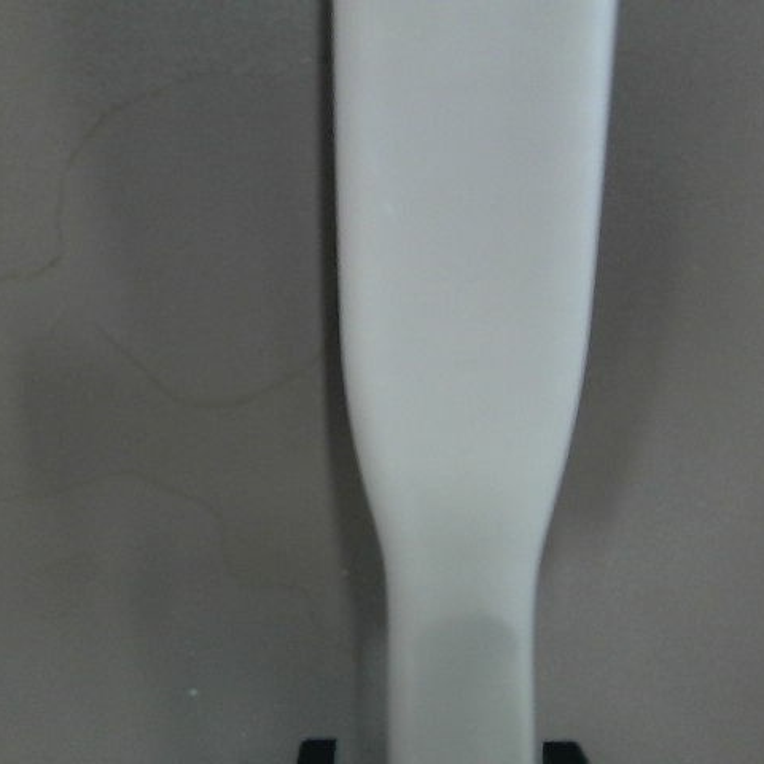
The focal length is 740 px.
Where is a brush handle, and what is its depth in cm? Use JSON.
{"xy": [473, 102], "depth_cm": 10.3}
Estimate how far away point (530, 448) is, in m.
0.115
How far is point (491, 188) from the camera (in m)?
0.106
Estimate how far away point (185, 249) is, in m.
0.157
